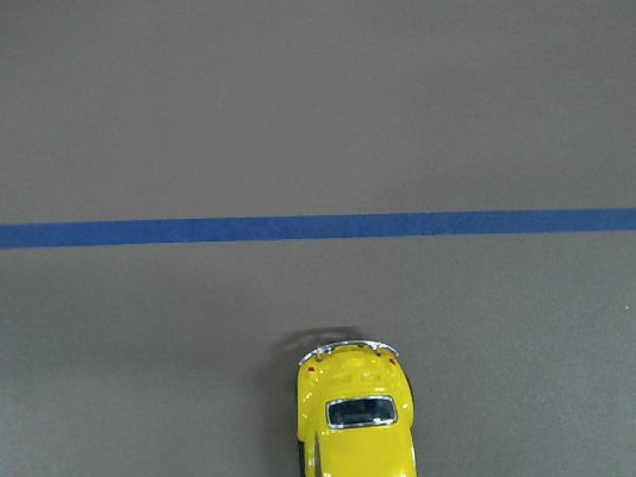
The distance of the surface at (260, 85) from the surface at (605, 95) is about 0.156 m.
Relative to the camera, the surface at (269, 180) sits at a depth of 0.238 m.
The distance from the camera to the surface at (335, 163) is 0.241 m.
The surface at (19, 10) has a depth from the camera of 0.231 m.
